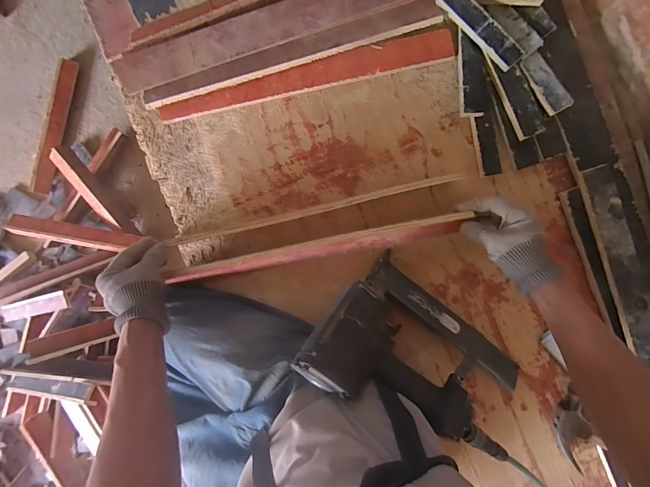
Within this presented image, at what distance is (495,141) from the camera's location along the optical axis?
51.8 centimetres

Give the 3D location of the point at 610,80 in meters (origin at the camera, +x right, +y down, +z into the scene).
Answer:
(0.488, -0.278, 0.520)

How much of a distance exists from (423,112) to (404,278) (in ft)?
0.938

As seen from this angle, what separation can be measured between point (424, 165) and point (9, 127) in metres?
1.505

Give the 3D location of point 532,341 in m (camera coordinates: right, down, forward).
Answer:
(0.367, 0.172, 0.538)

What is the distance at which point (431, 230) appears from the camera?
18.95 inches

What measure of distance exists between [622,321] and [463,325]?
25.8 cm

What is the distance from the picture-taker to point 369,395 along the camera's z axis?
0.413 meters

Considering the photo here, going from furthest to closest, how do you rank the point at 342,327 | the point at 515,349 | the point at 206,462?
1. the point at 515,349
2. the point at 206,462
3. the point at 342,327

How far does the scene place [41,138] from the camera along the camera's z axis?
1.141 m

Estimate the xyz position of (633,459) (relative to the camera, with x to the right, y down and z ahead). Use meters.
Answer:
(0.296, 0.207, 0.292)

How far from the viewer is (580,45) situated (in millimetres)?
507

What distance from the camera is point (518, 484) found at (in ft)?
1.779

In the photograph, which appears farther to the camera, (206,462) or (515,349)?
(515,349)

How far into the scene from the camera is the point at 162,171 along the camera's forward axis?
1.785ft

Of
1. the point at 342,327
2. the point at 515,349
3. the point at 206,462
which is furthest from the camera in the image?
the point at 515,349

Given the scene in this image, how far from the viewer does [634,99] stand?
51.0 cm

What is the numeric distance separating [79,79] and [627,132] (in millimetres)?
1617

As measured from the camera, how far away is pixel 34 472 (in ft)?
3.913

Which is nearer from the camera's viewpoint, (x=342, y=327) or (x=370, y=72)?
(x=342, y=327)

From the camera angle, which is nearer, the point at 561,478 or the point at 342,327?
the point at 342,327

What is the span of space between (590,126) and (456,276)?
0.327 metres

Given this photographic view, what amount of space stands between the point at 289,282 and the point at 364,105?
332 mm
